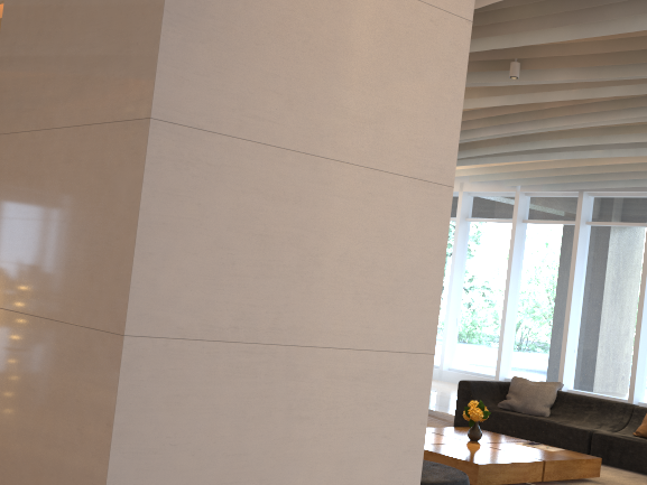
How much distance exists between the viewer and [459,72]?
3.67 meters

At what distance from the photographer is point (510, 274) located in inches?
669

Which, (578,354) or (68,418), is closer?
(68,418)

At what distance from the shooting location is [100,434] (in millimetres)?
2925

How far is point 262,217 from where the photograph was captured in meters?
3.16

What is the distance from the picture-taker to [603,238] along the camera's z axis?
15.8 m

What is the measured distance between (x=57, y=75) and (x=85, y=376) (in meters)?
1.06

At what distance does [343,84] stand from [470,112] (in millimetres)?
8835

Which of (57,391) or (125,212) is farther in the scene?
(57,391)

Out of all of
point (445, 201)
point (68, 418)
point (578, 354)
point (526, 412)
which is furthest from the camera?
point (578, 354)

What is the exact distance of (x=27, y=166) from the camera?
140 inches

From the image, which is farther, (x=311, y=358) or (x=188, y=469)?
(x=311, y=358)

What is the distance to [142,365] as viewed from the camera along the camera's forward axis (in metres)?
2.93

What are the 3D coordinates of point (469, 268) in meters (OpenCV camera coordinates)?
(2.67, 0.47, 18.09)

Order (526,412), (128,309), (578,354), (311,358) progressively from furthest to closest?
(578,354), (526,412), (311,358), (128,309)

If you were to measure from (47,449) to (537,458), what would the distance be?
5724mm

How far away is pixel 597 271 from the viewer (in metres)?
15.8

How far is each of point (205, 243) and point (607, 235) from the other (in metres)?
13.7

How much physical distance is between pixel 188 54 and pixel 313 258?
76cm

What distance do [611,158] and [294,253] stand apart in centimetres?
1206

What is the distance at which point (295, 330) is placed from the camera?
325 cm

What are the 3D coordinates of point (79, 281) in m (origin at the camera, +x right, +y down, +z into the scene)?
(-0.75, 0.12, 3.15)

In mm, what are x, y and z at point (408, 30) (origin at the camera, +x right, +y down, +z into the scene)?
(301, -745, 3511)
